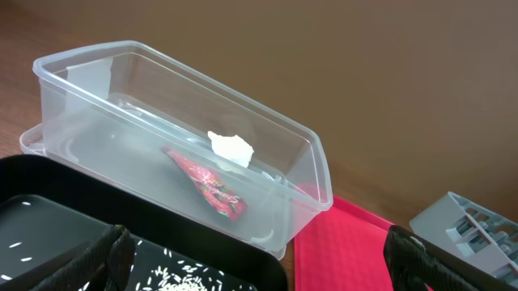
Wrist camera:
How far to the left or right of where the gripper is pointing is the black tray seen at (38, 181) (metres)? 0.201 to the left
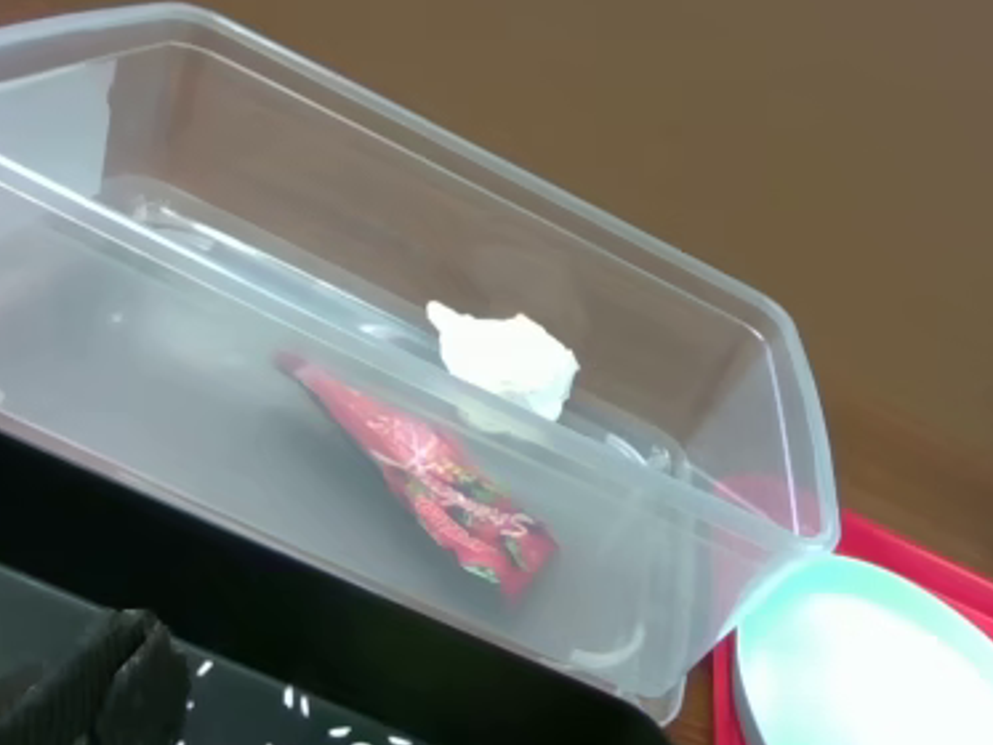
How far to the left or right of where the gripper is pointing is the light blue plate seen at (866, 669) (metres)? 0.119 to the right
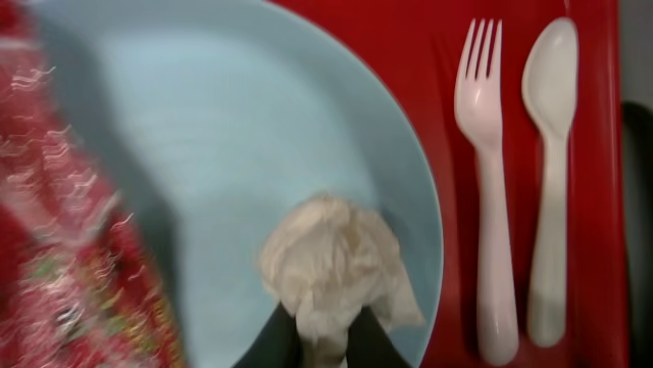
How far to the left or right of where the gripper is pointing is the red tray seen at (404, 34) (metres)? 0.034 to the right
